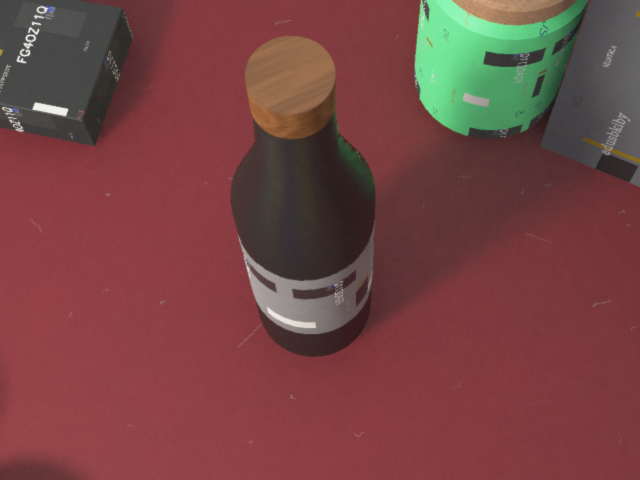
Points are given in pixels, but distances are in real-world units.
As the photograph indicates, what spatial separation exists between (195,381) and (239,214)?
0.498 ft

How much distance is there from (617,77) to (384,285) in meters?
0.160

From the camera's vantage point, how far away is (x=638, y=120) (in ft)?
1.728

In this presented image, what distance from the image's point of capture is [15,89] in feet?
1.908

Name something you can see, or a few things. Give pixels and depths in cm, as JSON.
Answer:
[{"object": "bottle", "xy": [303, 203], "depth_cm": 39.8}]

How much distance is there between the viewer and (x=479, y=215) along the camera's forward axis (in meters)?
0.578

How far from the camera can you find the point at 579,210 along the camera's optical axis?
57.8cm

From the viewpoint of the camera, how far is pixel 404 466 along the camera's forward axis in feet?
1.731

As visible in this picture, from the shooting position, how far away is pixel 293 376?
547mm

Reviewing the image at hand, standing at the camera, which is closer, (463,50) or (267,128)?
(267,128)

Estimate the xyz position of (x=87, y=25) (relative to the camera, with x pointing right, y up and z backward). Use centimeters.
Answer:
(-13.1, 12.1, -59.6)

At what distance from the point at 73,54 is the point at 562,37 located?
267 millimetres

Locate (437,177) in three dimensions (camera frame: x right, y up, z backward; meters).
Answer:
(0.065, 0.035, -0.588)

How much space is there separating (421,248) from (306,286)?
0.137 meters

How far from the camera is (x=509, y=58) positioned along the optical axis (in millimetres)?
513

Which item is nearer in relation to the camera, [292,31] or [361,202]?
[361,202]

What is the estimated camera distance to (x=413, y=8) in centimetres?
63.1

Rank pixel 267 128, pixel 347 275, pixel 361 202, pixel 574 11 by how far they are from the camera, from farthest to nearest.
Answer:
1. pixel 574 11
2. pixel 347 275
3. pixel 361 202
4. pixel 267 128
